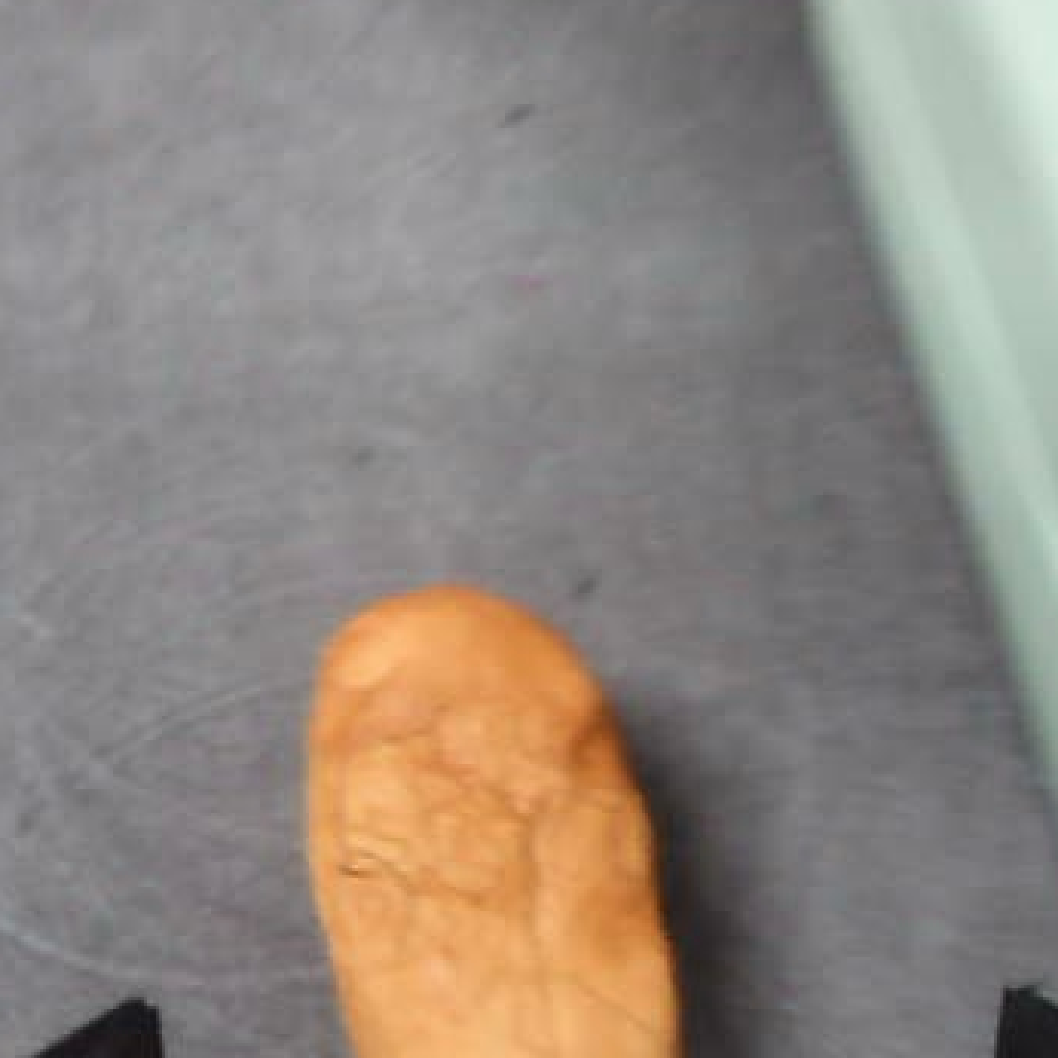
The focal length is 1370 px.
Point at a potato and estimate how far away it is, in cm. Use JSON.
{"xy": [487, 894], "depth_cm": 19.3}
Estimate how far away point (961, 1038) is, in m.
0.236
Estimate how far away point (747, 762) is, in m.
0.250
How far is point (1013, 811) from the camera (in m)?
0.250
